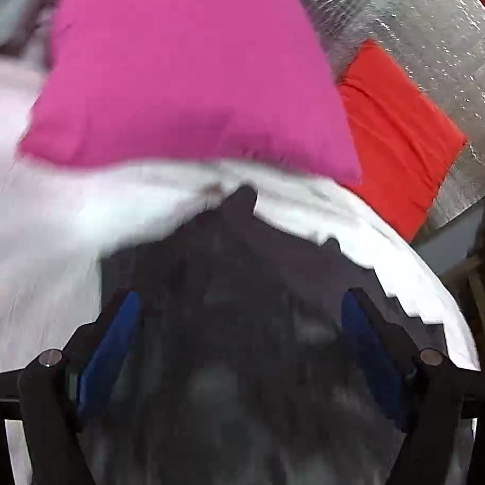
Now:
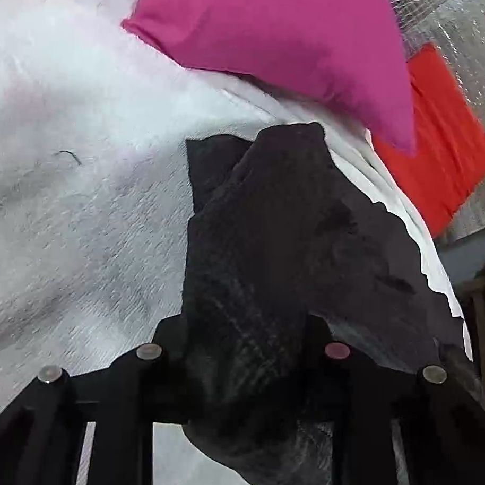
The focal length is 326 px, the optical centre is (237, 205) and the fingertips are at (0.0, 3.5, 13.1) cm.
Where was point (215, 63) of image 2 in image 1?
[119, 157]
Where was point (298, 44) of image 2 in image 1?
[200, 116]
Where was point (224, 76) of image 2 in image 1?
[135, 162]
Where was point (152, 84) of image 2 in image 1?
[49, 216]
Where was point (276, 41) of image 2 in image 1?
[172, 122]
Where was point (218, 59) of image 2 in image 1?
[120, 153]
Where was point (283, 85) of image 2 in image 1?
[198, 155]
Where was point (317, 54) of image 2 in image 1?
[223, 119]
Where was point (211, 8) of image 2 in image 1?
[93, 112]
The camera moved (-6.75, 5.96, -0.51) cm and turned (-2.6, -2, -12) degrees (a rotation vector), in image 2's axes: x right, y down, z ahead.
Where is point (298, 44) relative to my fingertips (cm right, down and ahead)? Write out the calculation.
In image 1: (200, 116)
Lens distortion: too large to triangulate
Depth ≈ 28.5 cm
Right of the camera ≈ 5.9 cm
Down from the camera ≈ -15.6 cm
From the fingertips = (right, down, depth) - fingertips = (5.9, -15.6, 28.5) - (0.0, 3.5, 13.1) = (5.9, -19.1, 15.4) cm
Would the fingertips close on that exact spot? no
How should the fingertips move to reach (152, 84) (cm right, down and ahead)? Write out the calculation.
In image 1: (49, 216)
Lens distortion: too large to triangulate
Depth ≈ 23.5 cm
Right of the camera ≈ -6.6 cm
Down from the camera ≈ -9.4 cm
From the fingertips = (right, down, depth) - fingertips = (-6.6, -9.4, 23.5) - (0.0, 3.5, 13.1) = (-6.6, -12.9, 10.4) cm
Would the fingertips close on that exact spot? no
